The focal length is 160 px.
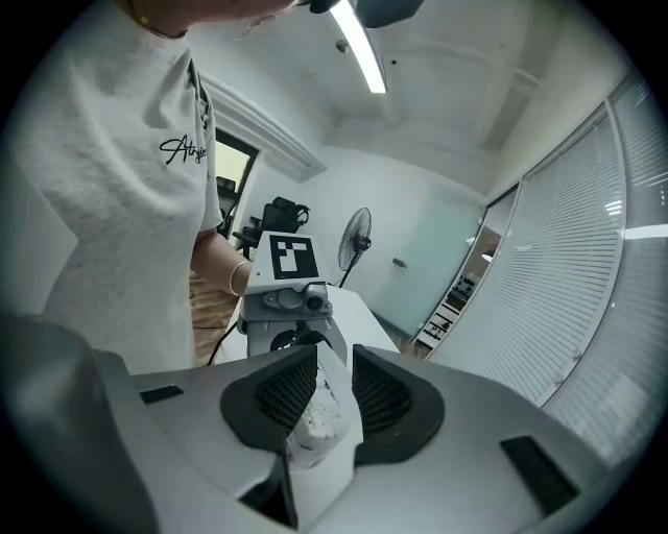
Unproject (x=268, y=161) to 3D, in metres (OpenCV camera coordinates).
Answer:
(-1.124, -1.795, 2.260)

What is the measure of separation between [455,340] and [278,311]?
1430 mm

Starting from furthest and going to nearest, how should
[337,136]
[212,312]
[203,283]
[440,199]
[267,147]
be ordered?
[337,136] > [267,147] > [440,199] > [203,283] > [212,312]

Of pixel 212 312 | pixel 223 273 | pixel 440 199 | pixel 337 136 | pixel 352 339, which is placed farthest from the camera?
pixel 337 136

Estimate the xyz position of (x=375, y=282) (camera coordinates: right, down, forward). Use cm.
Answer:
(60.2, 22.4, 235.1)

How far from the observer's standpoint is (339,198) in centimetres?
258.4

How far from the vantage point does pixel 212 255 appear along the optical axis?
294 millimetres

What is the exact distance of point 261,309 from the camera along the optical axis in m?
0.144

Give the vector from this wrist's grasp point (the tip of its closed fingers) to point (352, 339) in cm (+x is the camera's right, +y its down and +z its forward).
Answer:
(6.7, 20.4, 42.7)

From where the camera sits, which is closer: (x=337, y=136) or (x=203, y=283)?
(x=203, y=283)

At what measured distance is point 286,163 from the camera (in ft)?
8.245

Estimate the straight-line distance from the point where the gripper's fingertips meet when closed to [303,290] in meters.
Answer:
0.066

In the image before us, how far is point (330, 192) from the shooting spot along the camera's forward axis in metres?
2.662

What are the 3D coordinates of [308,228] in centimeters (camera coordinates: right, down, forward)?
(-50.6, -72.1, 288.7)

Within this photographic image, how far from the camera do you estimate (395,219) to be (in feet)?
7.148

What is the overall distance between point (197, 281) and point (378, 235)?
2532 millimetres

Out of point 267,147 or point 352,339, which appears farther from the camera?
point 267,147

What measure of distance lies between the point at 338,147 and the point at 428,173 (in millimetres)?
1682

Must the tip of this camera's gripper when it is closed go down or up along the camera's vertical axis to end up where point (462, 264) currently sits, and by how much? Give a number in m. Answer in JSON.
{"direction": "up", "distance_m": 0.094}

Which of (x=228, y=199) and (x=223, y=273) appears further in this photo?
(x=228, y=199)

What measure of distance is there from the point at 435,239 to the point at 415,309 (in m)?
1.028

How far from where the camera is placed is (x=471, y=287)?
1.704 metres

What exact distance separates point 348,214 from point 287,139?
4.928ft

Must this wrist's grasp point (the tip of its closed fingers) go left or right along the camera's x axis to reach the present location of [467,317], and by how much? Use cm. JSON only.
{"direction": "right", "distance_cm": 106.5}

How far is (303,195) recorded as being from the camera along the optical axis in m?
2.923

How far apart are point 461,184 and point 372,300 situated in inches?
85.20

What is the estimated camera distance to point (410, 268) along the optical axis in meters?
2.114
